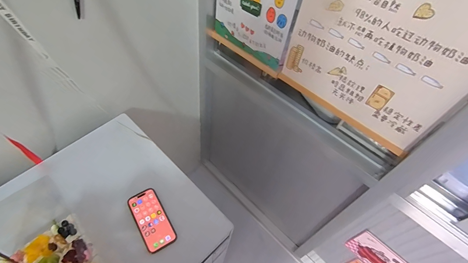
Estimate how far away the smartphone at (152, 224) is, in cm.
68.3
